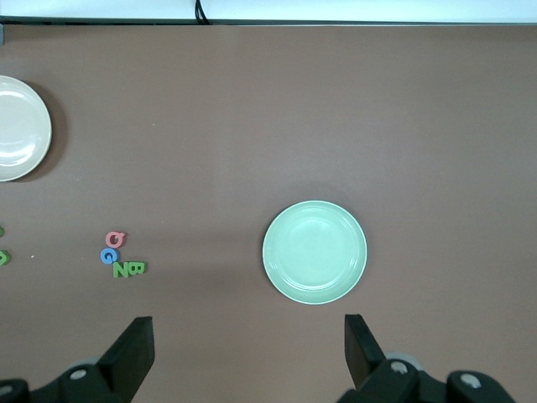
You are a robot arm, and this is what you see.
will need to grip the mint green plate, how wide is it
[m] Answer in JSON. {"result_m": 0.197}
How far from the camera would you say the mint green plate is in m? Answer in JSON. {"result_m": 0.634}
